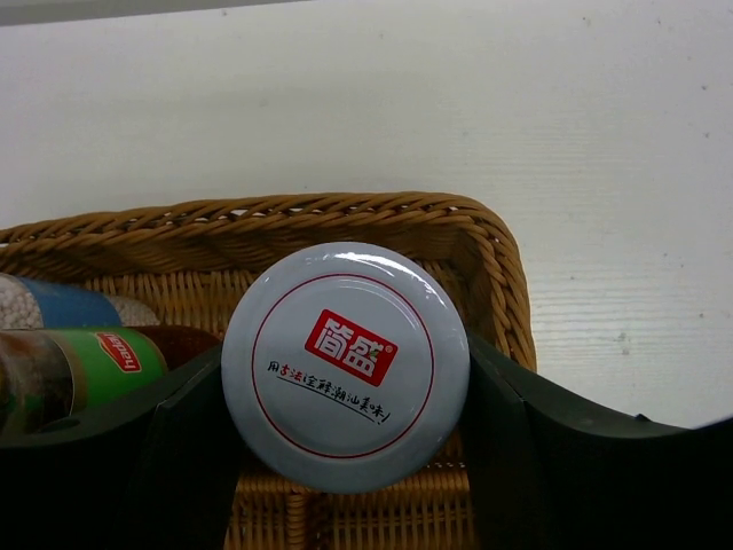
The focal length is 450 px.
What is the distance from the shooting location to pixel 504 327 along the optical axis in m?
0.195

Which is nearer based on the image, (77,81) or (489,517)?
(489,517)

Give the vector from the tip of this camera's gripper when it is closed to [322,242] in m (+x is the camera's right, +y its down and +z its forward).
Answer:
(-0.019, -0.038, 0.085)

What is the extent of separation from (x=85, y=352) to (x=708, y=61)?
1.187 ft

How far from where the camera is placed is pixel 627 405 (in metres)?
0.240

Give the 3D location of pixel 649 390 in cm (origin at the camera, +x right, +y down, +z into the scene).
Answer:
(15.1, 6.0, 24.0)

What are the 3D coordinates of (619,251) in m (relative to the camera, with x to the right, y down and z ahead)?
(0.144, -0.016, 0.258)

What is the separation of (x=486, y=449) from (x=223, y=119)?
0.915 feet

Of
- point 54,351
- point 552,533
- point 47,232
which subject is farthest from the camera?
point 47,232

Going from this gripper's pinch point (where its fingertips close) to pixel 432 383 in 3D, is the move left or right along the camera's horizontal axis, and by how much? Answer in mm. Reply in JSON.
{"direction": "right", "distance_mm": 19}

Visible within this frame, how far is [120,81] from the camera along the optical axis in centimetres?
32.1

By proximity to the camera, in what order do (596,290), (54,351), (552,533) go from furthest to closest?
(596,290) > (54,351) > (552,533)

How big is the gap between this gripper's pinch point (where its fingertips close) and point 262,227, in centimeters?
9.6

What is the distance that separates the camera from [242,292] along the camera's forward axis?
0.266 m

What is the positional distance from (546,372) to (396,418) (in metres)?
0.175

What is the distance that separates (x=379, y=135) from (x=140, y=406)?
9.50 inches

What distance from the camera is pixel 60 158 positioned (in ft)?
1.022

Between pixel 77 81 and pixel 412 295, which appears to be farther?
pixel 77 81

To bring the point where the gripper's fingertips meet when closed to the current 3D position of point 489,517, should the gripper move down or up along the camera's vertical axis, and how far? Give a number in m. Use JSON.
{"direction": "down", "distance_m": 0.035}

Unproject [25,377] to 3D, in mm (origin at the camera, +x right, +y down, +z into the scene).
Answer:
(-67, 19, 87)

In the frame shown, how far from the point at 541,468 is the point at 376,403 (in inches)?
1.57

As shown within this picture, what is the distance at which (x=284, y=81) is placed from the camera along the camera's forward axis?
306 mm

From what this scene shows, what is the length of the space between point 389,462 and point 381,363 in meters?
0.022

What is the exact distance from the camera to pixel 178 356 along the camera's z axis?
0.453 ft

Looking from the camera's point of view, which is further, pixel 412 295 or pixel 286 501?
pixel 286 501

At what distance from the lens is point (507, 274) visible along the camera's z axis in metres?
0.199

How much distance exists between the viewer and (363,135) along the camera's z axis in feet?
0.953
